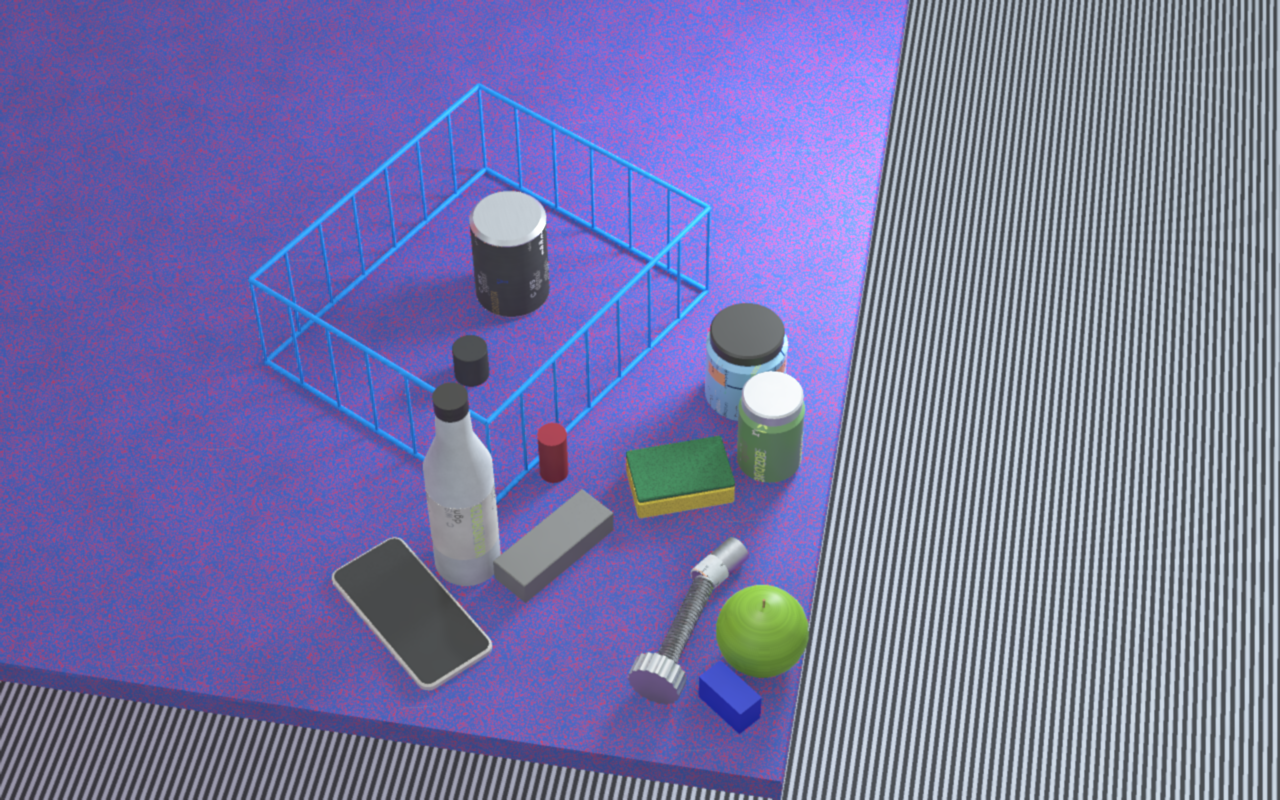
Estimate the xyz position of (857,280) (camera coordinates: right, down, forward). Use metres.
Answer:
(0.218, -0.120, 2.329)

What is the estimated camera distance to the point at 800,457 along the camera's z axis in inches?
85.11

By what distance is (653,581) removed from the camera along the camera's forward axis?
6.872ft

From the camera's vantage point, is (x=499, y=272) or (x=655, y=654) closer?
(x=655, y=654)

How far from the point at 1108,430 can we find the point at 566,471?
4.080ft

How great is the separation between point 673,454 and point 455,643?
0.28 meters

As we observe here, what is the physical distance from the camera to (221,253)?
7.741 ft

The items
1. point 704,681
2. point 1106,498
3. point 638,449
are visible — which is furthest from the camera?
point 1106,498

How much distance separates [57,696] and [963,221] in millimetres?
1466

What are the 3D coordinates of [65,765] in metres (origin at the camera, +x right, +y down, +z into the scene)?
(-0.707, 0.450, 2.857)

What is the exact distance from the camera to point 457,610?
2.07 meters

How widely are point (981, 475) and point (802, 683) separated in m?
0.42

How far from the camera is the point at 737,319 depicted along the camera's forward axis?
216.9 centimetres

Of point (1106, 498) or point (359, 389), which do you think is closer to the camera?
point (359, 389)

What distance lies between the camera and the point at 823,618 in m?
2.99

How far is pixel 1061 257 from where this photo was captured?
339.4 cm

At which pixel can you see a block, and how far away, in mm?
[553,545], 2087 mm

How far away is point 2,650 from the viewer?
2.05m

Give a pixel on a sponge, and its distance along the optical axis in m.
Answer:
(680,476), 2.133 m
